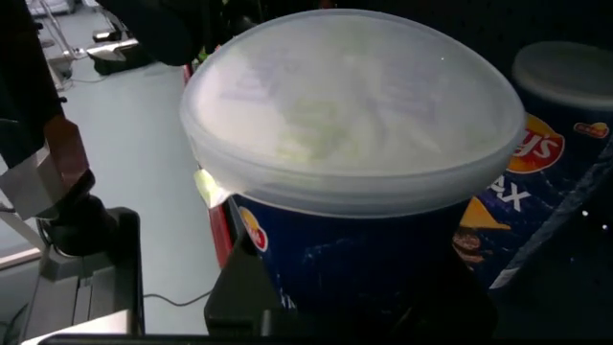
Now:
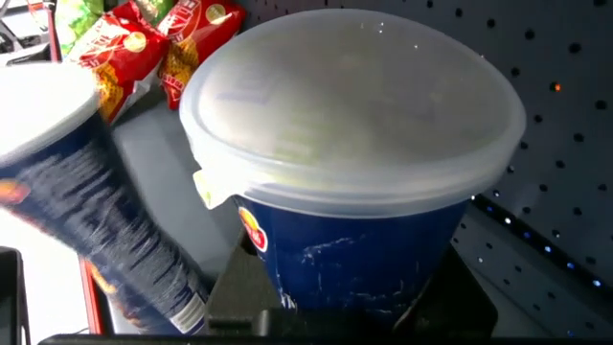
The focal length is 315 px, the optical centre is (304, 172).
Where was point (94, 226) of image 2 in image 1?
hidden
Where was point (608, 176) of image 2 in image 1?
out of view
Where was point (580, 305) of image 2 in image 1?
out of view
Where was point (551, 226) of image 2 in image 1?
out of view
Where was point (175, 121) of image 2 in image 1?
hidden
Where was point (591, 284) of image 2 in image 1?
out of view
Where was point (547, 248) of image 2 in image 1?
out of view
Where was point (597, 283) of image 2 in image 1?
out of view
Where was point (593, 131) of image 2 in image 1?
out of view
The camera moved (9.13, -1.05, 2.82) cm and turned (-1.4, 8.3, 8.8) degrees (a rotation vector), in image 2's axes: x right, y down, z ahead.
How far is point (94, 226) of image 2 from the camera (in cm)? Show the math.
Same point in image 1: hidden, so can't triangulate
Depth by eye: about 14.2 cm
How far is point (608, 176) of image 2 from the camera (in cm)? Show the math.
Same point in image 1: out of view, so can't triangulate
Depth by eye: about 19.0 cm
